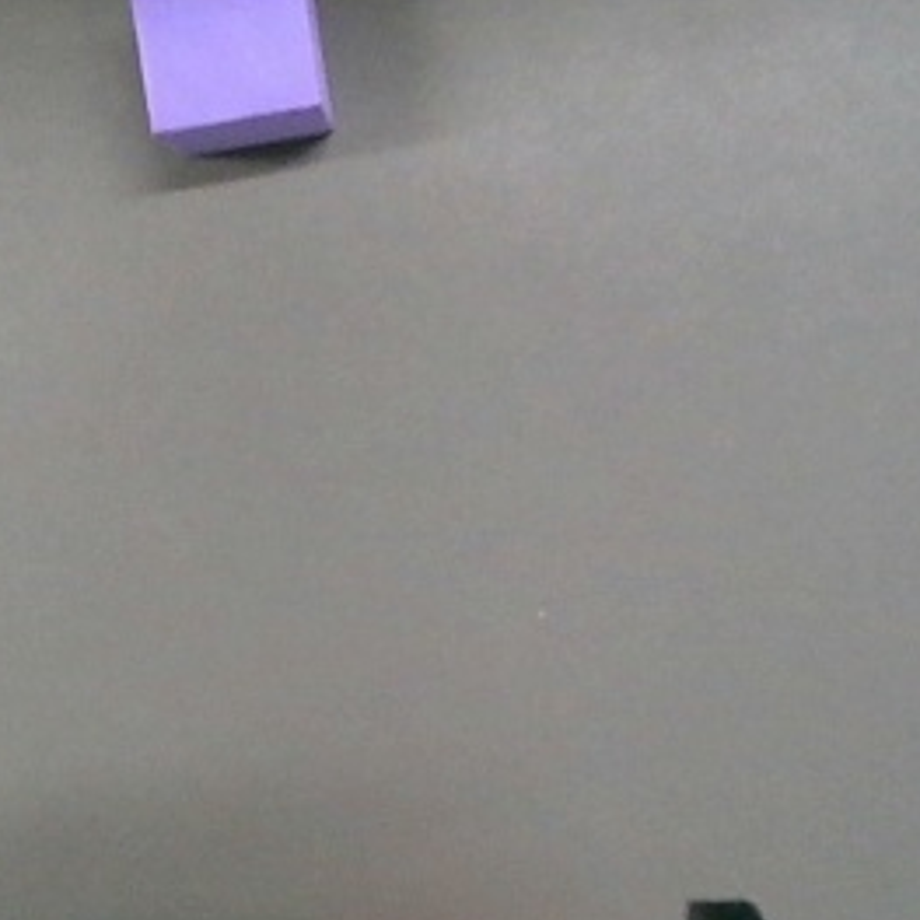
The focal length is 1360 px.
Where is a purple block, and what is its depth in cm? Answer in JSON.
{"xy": [222, 12], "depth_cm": 50.6}
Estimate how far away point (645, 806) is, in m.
0.566
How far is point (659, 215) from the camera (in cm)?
54.6
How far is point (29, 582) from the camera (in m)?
0.572
